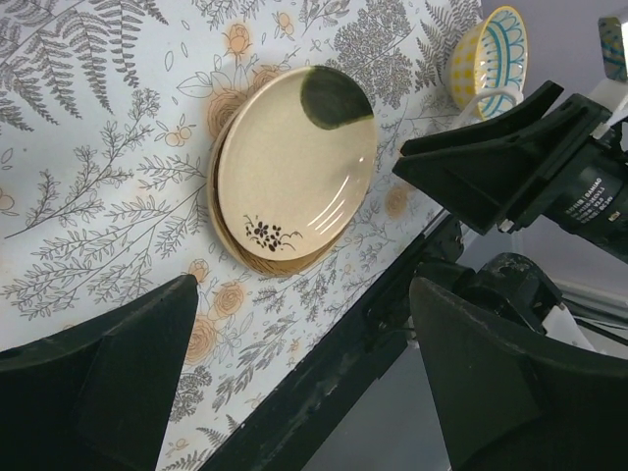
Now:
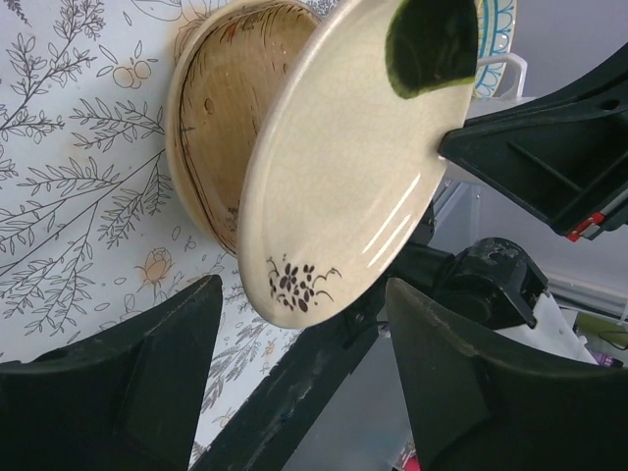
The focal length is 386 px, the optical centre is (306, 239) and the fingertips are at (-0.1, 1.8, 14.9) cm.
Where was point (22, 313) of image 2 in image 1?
[105, 301]
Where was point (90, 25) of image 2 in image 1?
[150, 108]
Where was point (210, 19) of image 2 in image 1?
[233, 91]
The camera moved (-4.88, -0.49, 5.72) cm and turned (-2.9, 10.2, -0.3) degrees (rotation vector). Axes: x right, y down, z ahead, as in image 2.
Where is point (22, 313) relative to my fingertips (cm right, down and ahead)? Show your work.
In image 1: (105, 301)
Lens distortion: small
Without the rotation = (105, 301) rotated by (2.9, -10.2, 0.3) degrees = (9, 286)
Parallax in y = 286 - 313 = -27 px
Pixels from centre = 286 - 239 = 47 px
Depth = (focal length × move down - pixels from centre × move ahead) / parallax = (386 × (-0.49) - 47 × 5.72) / (-27) = (-189.14 - 268.84) / (-27) = -457.98 / (-27) = 17.0 cm
Right of the camera ≈ -12.7 cm
Down from the camera ≈ 3.3 cm
From the fingertips = (right, down, depth) - fingertips = (-12.7, 3.3, 17.0) - (-0.1, 1.8, 14.9) = (-12.6, 1.5, 2.1) cm
Is that point where the fingertips would close? no
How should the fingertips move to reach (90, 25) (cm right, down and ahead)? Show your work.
In image 1: (150, 108)
Lens distortion: small
Without the rotation = (150, 108) rotated by (2.9, -10.2, 0.3) degrees = (59, 71)
Parallax in y = 71 - 25 = 46 px
Pixels from centre = 71 - 239 = -168 px
Depth = (focal length × move down - pixels from centre × move ahead) / parallax = (386 × (-0.49) - (-168) × 5.72) / 46 = (-189.14 - (-960.96)) / 46 = 771.82 / 46 = 16.8 cm
Right of the camera ≈ -9.5 cm
Down from the camera ≈ -9.5 cm
From the fingertips = (right, down, depth) - fingertips = (-9.5, -9.5, 16.8) - (-0.1, 1.8, 14.9) = (-9.4, -11.3, 1.9) cm
Is that point where the fingertips would close? no
